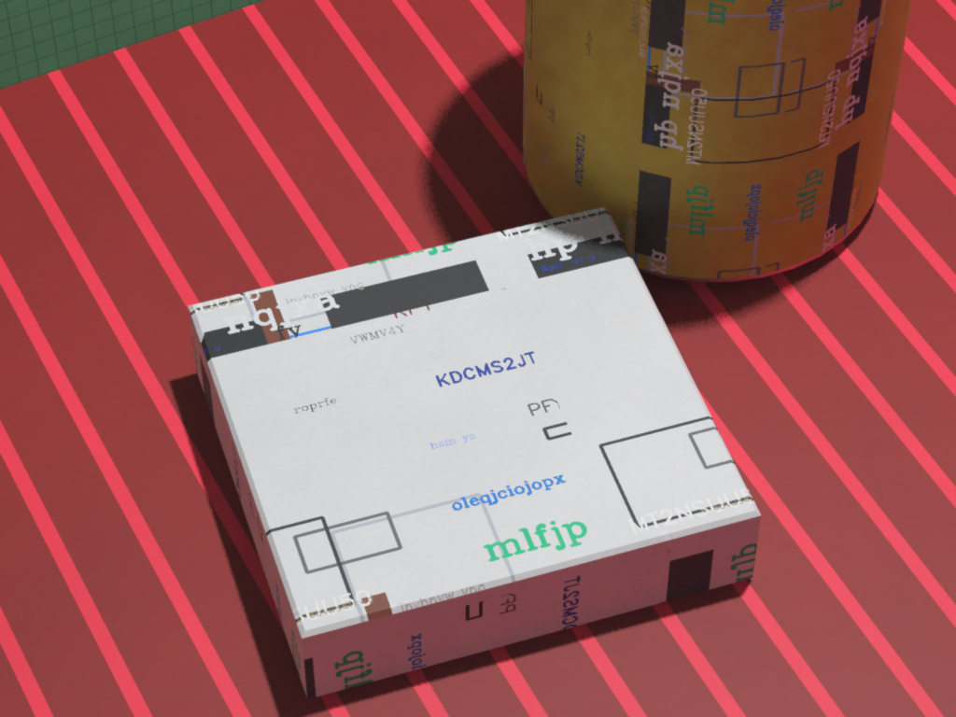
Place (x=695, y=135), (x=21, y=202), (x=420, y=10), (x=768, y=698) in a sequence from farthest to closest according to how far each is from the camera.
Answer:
(x=420, y=10) > (x=21, y=202) > (x=695, y=135) > (x=768, y=698)

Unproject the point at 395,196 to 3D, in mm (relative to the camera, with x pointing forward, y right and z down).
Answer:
(527, -17, -33)

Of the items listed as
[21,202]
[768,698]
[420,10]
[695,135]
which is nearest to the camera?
[768,698]

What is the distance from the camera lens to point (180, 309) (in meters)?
0.507

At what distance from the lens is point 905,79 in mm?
550

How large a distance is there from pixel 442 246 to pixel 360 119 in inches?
2.44

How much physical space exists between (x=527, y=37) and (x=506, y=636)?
0.398 feet

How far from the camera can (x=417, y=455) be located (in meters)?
0.457

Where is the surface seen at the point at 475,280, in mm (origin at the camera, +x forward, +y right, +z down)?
(485, 0, -15)

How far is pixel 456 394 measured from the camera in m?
0.466

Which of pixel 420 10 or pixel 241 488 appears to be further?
pixel 420 10

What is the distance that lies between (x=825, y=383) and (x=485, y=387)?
0.233ft

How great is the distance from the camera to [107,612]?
45.9cm

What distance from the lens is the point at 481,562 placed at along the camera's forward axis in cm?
44.2

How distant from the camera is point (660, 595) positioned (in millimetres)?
458

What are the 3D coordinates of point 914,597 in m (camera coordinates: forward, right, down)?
(0.462, 0.078, 0.043)

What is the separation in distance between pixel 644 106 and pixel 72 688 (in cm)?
14.8

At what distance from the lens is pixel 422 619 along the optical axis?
1.443ft

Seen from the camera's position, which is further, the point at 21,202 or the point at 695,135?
the point at 21,202

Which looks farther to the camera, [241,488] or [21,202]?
[21,202]

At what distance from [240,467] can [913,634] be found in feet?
0.405

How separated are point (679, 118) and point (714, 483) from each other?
6.9 cm

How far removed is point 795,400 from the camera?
492 millimetres
